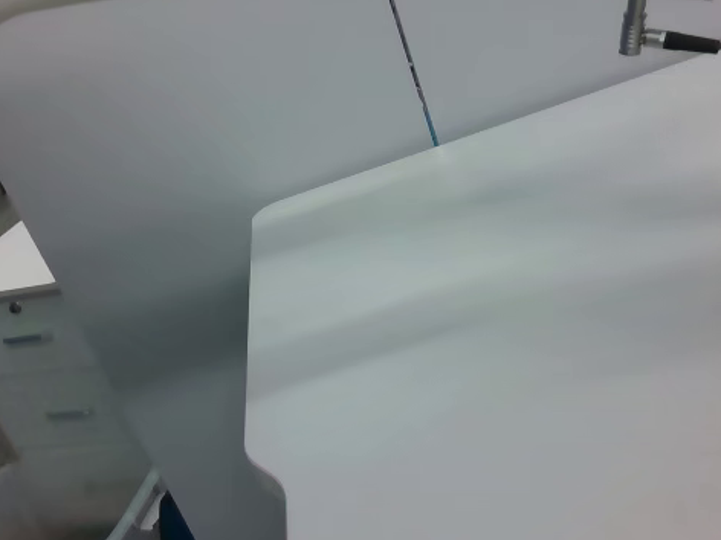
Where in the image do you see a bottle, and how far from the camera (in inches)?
no bottle visible
Tell me the distance from the viewpoint to pixel (107,441). Round it.
67 inches
What is the depth value of the table near (572,382)? Round it.
20 inches
Find the distance between pixel (313,478) and the camera. Round it.
20 inches
